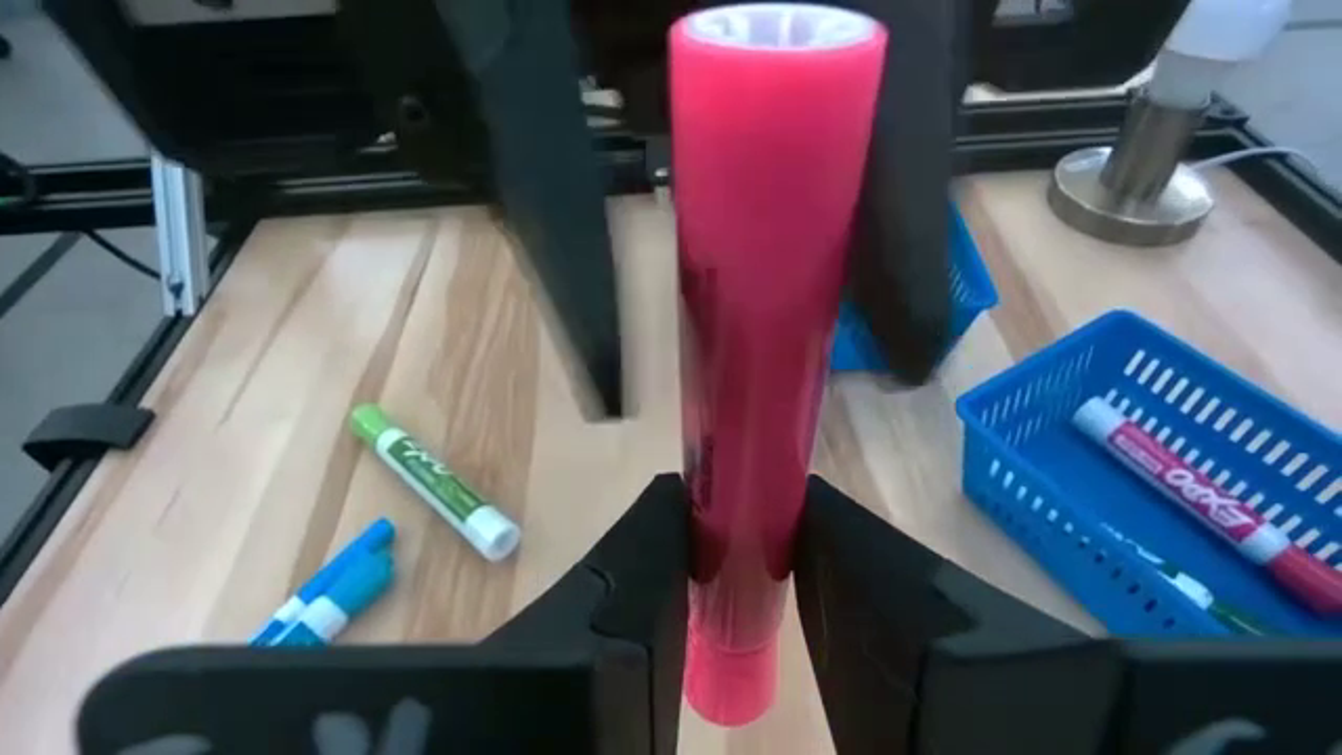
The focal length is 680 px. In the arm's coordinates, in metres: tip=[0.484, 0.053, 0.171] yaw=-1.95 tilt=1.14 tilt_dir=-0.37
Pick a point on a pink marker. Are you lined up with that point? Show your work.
Pink marker: at (760, 315)
Where the gripper would land, going straight down: (739, 497)
Error right in the picture ≈ -0.002 m
Error up in the picture ≈ -0.012 m, after correcting for the viewing angle (in raw pixels, the point is above the landing spot)
Picture right, in the arm's axes = (cos(yaw), sin(yaw)) = (cos(-1.95), sin(-1.95)) = (-0.370, -0.929)
Picture up, in the arm's axes = (-sin(yaw), cos(yaw)) = (0.929, -0.370)
Move = error right × picture right + error up × picture up = -0.002 × (-0.370, -0.929) + (-0.012) × (0.929, -0.370) = (-0.010, 0.006) m
New position = tip + move = (0.484, 0.053) + (-0.010, 0.006) = (0.474, 0.059) m
Length of the move = √((-0.010)² + 0.006²) = 0.012 m
Lined up (within 0.02 m)? 0.012 < 0.02, so yes
